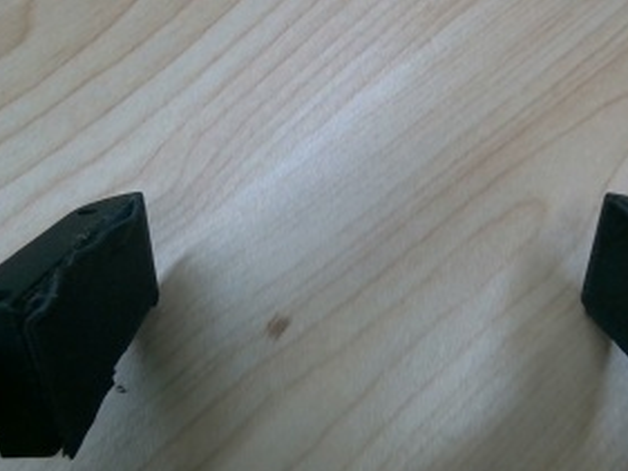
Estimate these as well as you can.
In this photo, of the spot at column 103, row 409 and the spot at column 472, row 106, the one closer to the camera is the spot at column 103, row 409.
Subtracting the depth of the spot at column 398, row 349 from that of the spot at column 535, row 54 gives 3 cm.
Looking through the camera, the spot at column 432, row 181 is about 11 cm away.
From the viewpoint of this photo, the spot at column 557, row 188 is 11 cm away.
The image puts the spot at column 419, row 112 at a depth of 11 cm.
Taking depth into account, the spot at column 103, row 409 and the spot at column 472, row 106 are 10 cm apart.
